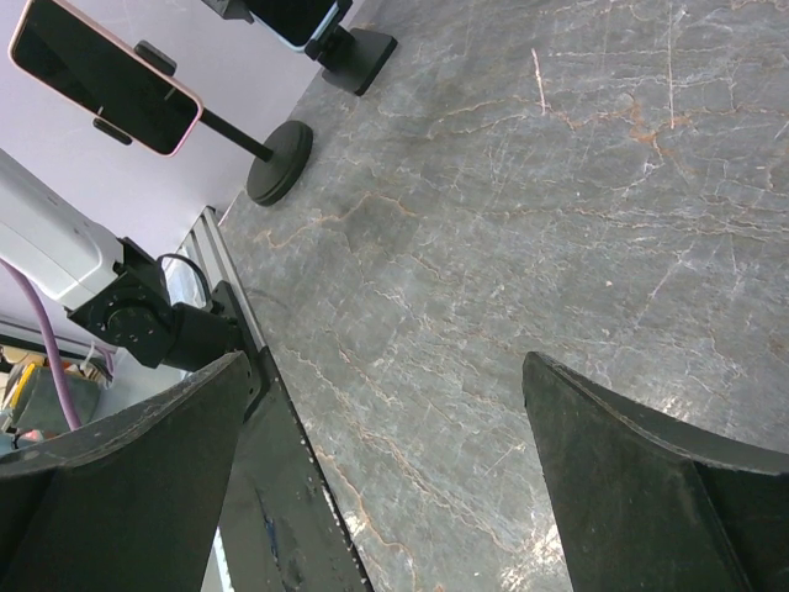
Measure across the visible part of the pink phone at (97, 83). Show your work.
Physical size: about 6.9 cm
Edges: (83, 106), (124, 43)
Size in the image = sqrt((124 - 83)^2 + (106 - 43)^2) = 75 px
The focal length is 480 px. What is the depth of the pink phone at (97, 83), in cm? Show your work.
Depth = focal length * physical size / size in the image = 480 * 6.9 / 75 = 44.2 cm
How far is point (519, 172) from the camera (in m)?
0.320
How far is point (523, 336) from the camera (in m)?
0.273
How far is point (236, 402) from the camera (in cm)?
13.6
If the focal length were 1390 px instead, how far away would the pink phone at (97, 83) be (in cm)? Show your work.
Depth = focal length * physical size / size in the image = 1390 * 6.9 / 75 = 127.9 cm
